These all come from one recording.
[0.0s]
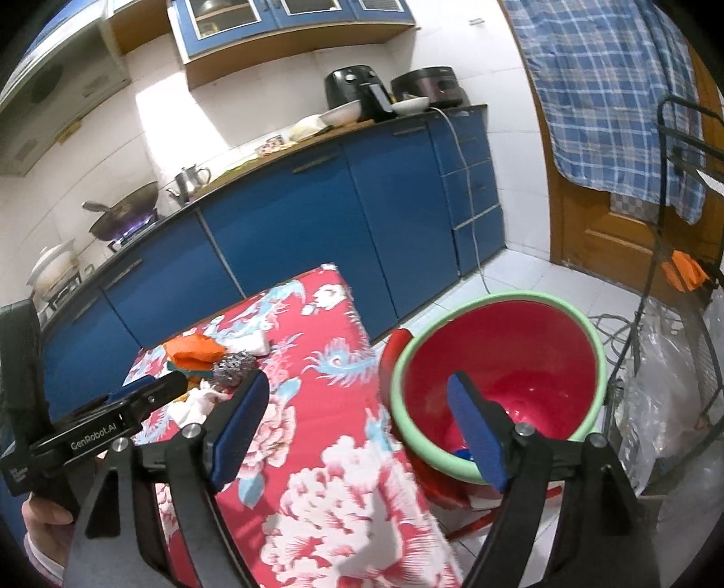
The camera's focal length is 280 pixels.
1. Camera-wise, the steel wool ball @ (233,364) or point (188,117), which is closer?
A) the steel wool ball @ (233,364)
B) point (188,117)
A) the steel wool ball @ (233,364)
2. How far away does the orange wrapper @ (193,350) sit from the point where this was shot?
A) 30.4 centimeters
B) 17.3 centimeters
A) 30.4 centimeters
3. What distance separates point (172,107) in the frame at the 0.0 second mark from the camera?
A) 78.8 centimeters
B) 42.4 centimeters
A) 78.8 centimeters
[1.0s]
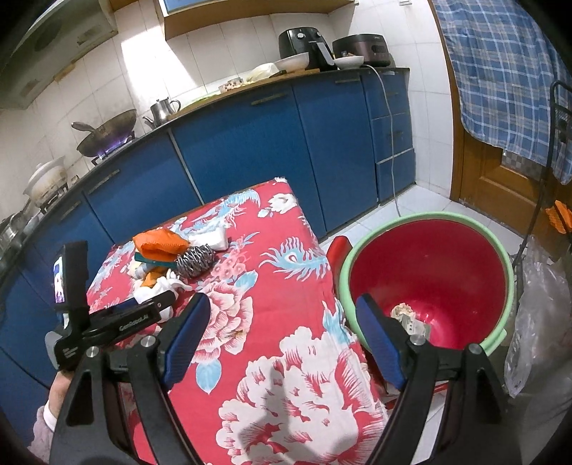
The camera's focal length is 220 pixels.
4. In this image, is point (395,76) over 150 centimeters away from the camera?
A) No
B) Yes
A) No
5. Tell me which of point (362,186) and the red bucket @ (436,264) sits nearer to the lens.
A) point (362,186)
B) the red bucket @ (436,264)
B) the red bucket @ (436,264)
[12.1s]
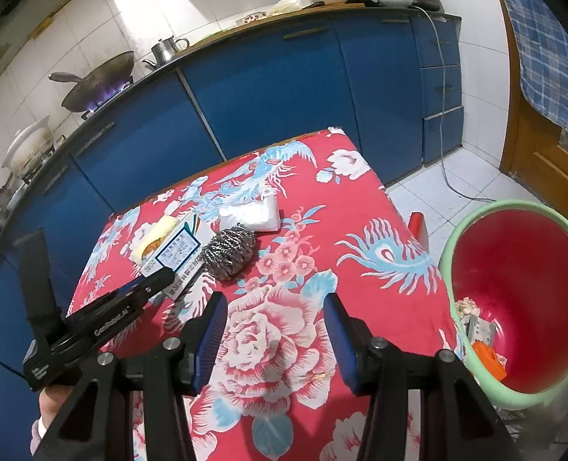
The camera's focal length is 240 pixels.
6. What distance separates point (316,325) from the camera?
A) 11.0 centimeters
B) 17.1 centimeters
B) 17.1 centimeters
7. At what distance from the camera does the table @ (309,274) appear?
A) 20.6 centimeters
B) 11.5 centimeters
A) 20.6 centimeters
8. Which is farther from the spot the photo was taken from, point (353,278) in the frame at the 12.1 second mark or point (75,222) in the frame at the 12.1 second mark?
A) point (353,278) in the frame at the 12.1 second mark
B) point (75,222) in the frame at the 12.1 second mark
B) point (75,222) in the frame at the 12.1 second mark
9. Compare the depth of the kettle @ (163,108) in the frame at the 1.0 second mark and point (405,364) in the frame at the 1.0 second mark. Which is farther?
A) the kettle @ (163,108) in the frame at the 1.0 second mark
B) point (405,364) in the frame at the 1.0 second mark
A) the kettle @ (163,108) in the frame at the 1.0 second mark
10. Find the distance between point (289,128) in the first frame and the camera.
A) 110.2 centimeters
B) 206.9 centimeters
A) 110.2 centimeters
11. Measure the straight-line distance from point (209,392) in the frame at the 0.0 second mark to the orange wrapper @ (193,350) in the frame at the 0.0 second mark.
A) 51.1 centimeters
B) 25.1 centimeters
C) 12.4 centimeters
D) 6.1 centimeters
D) 6.1 centimeters
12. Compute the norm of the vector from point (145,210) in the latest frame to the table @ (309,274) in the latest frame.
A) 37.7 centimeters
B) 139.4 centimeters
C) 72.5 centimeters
A) 37.7 centimeters
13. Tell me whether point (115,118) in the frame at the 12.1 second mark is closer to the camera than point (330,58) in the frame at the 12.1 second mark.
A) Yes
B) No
A) Yes
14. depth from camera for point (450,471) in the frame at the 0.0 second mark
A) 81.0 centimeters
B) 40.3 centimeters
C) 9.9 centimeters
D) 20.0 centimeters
D) 20.0 centimeters
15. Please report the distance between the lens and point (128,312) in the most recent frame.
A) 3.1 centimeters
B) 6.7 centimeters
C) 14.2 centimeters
C) 14.2 centimeters
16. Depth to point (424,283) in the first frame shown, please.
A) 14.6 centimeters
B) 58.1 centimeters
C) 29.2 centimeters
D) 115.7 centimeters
D) 115.7 centimeters
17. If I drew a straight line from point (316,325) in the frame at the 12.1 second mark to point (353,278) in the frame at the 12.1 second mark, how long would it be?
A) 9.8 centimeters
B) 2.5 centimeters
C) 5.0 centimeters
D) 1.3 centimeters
C) 5.0 centimeters
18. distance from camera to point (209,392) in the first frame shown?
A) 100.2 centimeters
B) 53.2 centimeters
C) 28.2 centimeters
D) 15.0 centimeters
C) 28.2 centimeters
